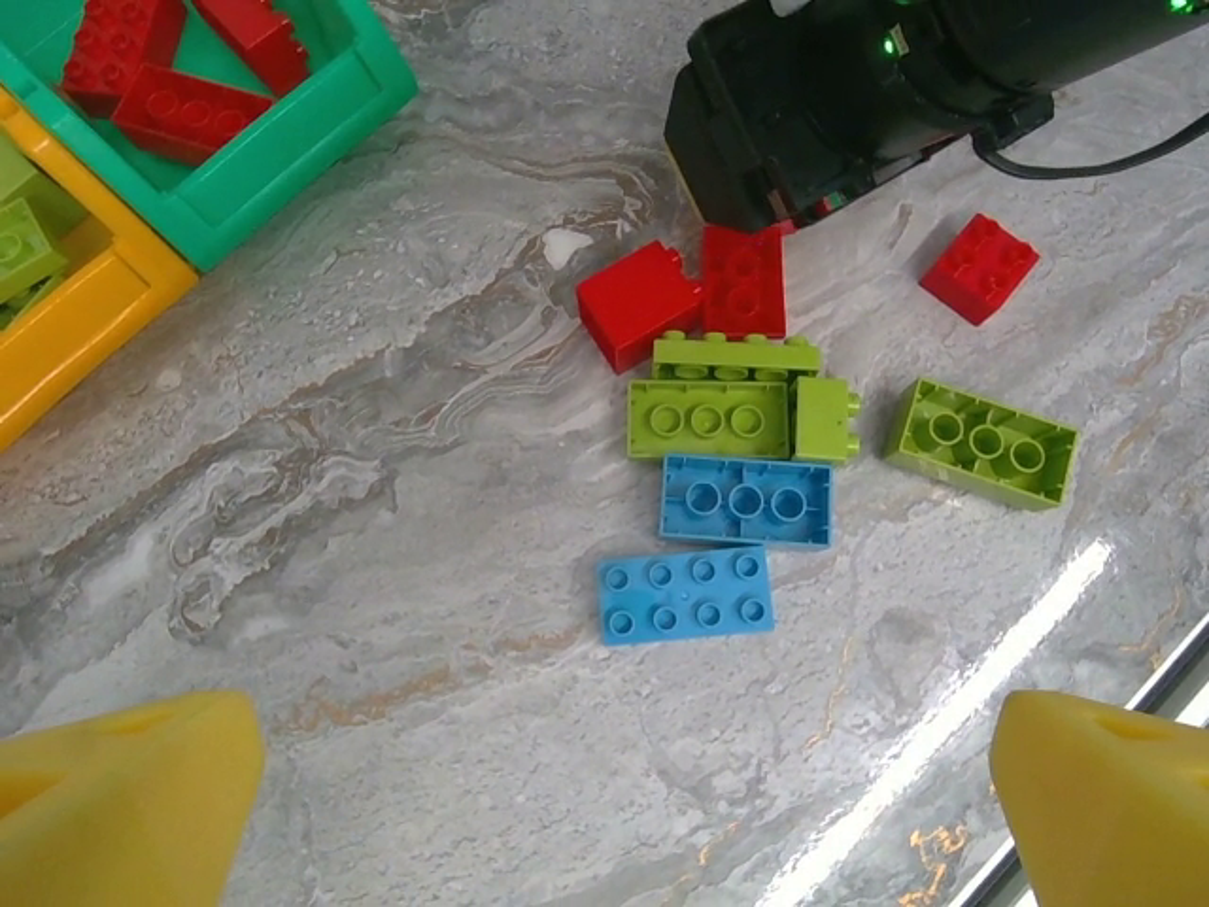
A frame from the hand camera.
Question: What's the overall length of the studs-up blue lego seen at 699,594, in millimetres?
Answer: About 64 millimetres, I think.

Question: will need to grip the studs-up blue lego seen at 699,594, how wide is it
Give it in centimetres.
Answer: I'd say 3.0 centimetres.

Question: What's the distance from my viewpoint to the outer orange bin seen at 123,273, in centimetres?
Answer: Approximately 28.2 centimetres.

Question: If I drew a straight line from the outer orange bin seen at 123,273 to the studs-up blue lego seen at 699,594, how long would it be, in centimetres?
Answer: Looks like 25.2 centimetres.

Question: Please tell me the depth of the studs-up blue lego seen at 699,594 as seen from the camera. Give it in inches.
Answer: The studs-up blue lego seen at 699,594 sits about 10.8 inches away.

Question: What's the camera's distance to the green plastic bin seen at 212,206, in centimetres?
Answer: The camera is 28.9 centimetres from the green plastic bin seen at 212,206.

